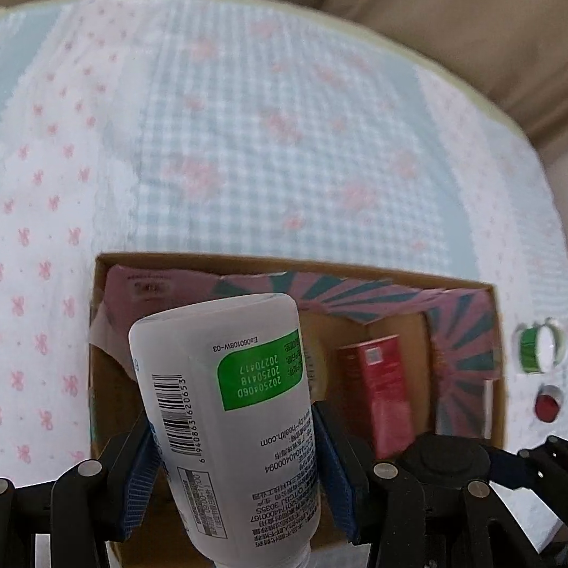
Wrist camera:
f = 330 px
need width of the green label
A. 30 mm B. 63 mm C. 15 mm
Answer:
C
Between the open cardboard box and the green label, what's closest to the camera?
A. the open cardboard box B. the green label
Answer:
B
